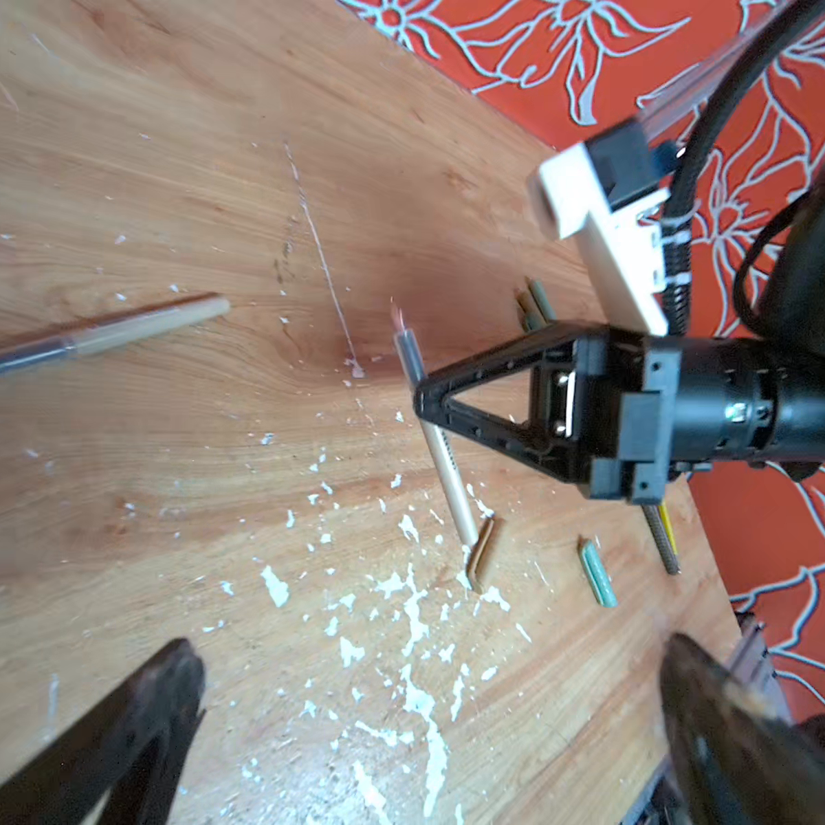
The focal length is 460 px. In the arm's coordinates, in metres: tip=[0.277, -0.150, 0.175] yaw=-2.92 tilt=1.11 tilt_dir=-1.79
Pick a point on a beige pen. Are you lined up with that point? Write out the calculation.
Beige pen: pixel (93, 339)
Going straight down, the gripper lands at: (176, 663)
Error right in the picture ≈ -0.068 m
Error up in the picture ≈ 0.124 m
Picture right, in the arm's axes = (cos(yaw), sin(yaw)) = (cos(-2.92), sin(-2.92)) = (-0.976, -0.220)
Picture up, in the arm's axes = (-sin(yaw), cos(yaw)) = (0.220, -0.976)
Move = error right × picture right + error up × picture up = -0.068 × (-0.976, -0.220) + 0.124 × (0.220, -0.976) = (0.094, -0.106) m
New position = tip + move = (0.277, -0.150) + (0.094, -0.106) = (0.371, -0.256) m
Length of the move = √(0.094² + (-0.106)²) = 0.142 m
Lined up (within 0.02 m)? 0.142 ≥ 0.02, so no
